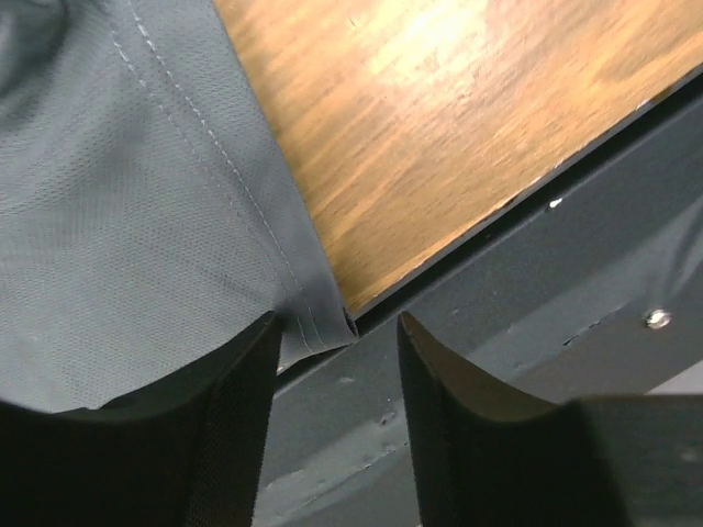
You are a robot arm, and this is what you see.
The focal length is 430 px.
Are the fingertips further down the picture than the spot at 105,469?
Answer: no
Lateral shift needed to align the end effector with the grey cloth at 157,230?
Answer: 5.3 centimetres to the left
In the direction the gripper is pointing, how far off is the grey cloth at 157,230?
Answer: 1.0 centimetres
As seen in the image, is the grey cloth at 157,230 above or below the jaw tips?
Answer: above
